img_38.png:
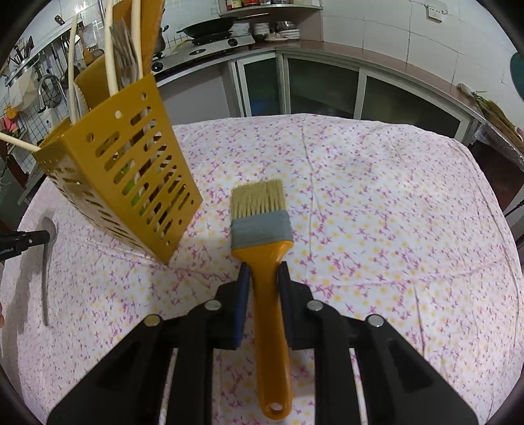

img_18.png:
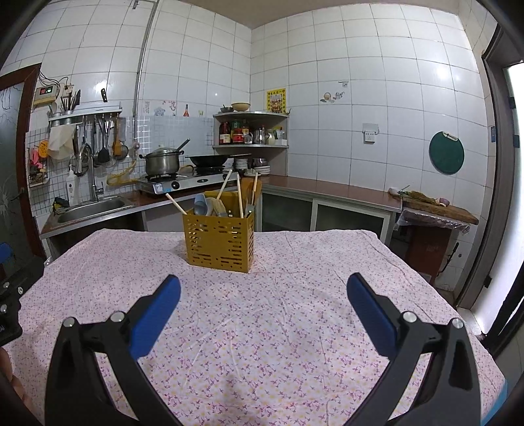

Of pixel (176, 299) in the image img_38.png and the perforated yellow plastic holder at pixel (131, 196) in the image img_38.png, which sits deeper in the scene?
Pixel (176, 299) in the image img_38.png
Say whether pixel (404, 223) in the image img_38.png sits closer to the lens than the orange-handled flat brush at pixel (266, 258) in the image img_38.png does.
No
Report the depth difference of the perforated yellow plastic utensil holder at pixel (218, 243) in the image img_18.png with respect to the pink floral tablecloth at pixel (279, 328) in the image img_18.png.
Roughly 14.8 centimeters
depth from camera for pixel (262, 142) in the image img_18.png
Roughly 185.0 centimeters
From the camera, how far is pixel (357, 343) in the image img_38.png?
Roughly 6.4 centimeters
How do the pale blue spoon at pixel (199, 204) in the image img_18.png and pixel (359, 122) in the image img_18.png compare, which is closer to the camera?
The pale blue spoon at pixel (199, 204) in the image img_18.png
